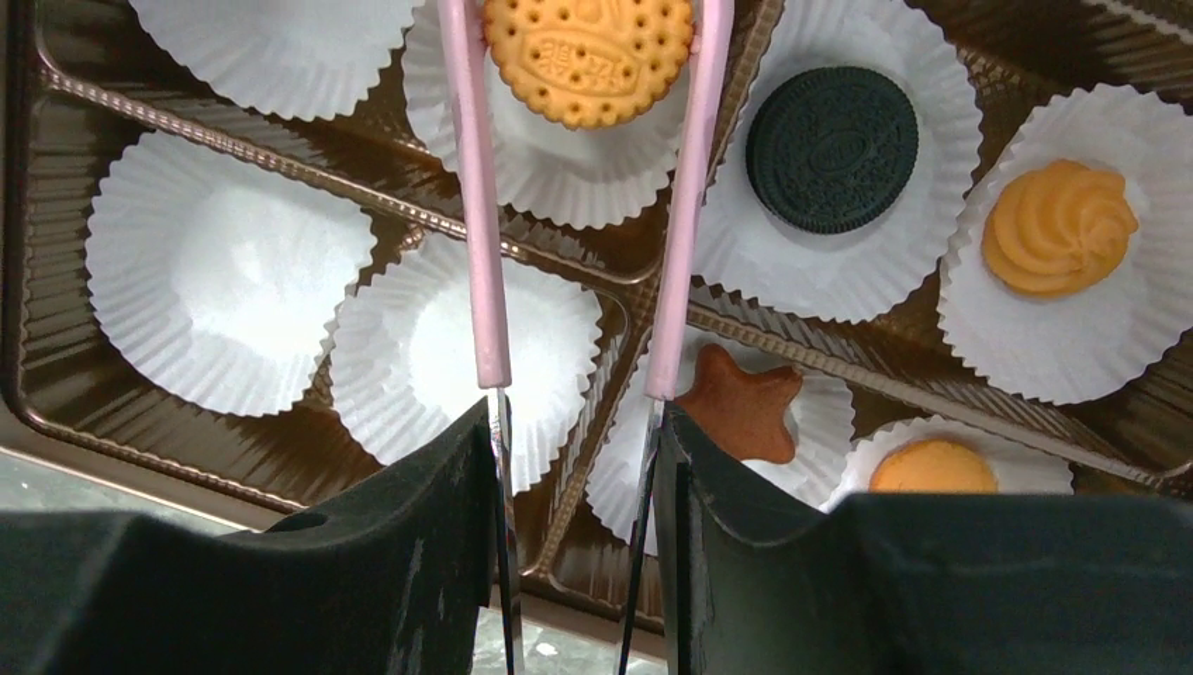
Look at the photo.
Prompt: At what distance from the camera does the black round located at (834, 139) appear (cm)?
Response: It's about 17.1 centimetres away.

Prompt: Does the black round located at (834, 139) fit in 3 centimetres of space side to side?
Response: no

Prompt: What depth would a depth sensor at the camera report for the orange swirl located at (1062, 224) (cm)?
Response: 17.2 centimetres.

